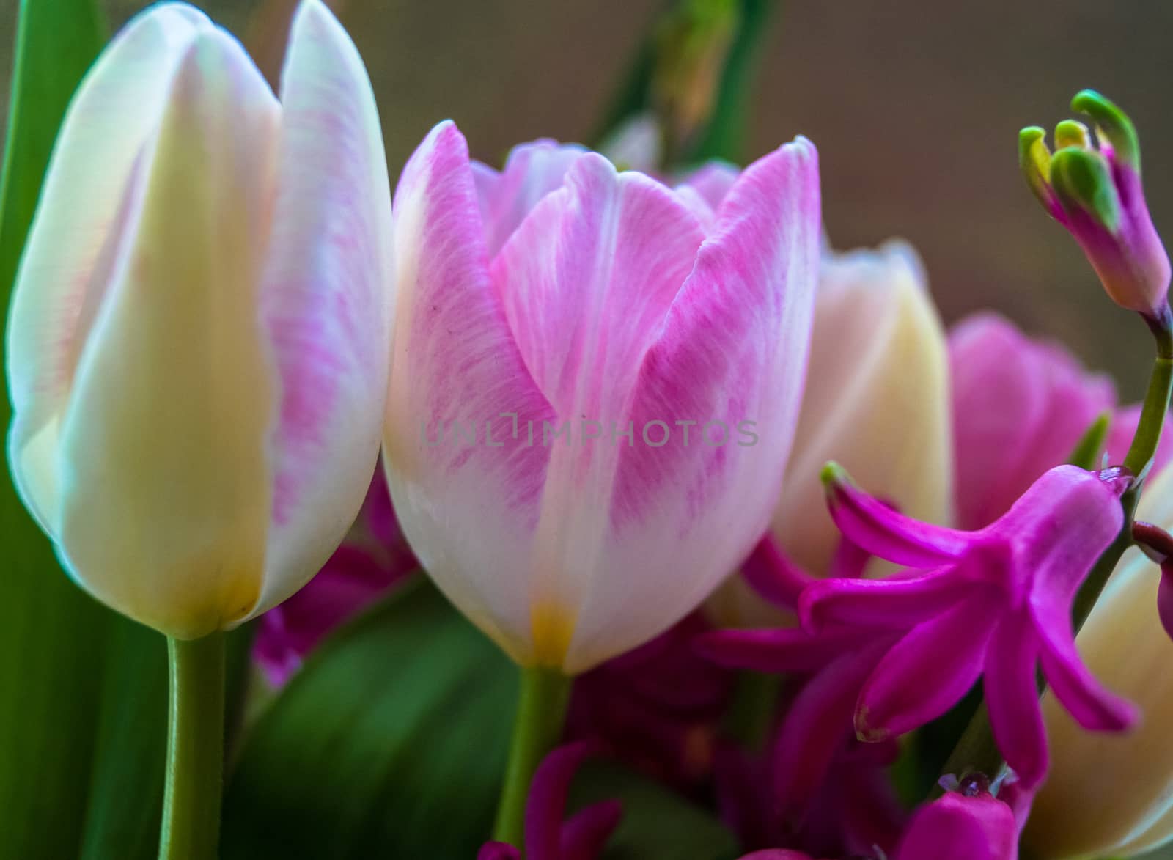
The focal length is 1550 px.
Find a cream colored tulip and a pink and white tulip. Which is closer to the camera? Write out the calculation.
Cream colored tulip: at (863, 410), depth ≈ 19.4 cm
Pink and white tulip: at (590, 371), depth ≈ 14.4 cm
Compare the depths: 14.4 < 19.4
Closer: pink and white tulip
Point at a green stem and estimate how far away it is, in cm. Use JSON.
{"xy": [531, 744], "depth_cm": 16.2}
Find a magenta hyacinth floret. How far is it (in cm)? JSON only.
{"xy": [977, 611], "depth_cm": 13.8}
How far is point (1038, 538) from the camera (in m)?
0.135
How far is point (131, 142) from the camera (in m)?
0.135
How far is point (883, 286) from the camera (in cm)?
20.2
